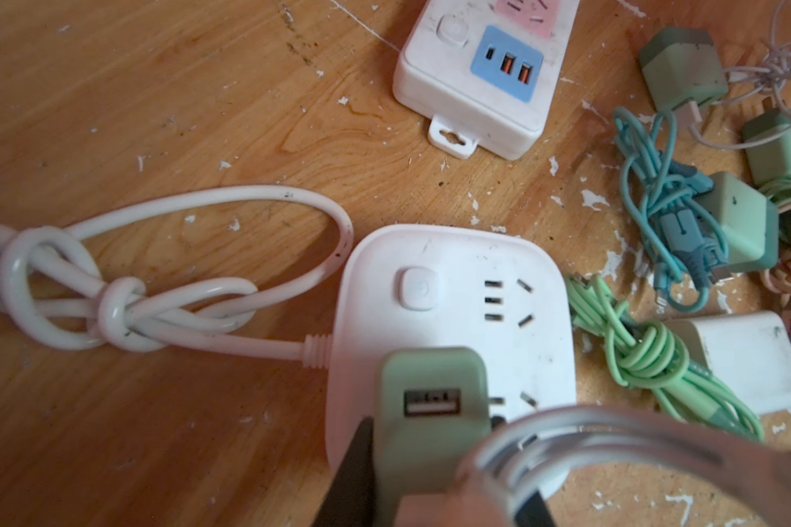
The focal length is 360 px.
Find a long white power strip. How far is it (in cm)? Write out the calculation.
Location: (480, 62)
Endpoints: (423, 10), (565, 49)
Size in pixels = sqrt((565 - 423)^2 + (49 - 10)^2) = 147 px
Actual size: about 8.0 cm
Depth = focal length * actual size / size in pixels = 360 * 8.0 / 147 = 19.6 cm
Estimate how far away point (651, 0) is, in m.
0.280
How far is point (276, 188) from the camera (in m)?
0.164
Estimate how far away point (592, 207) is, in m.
0.212
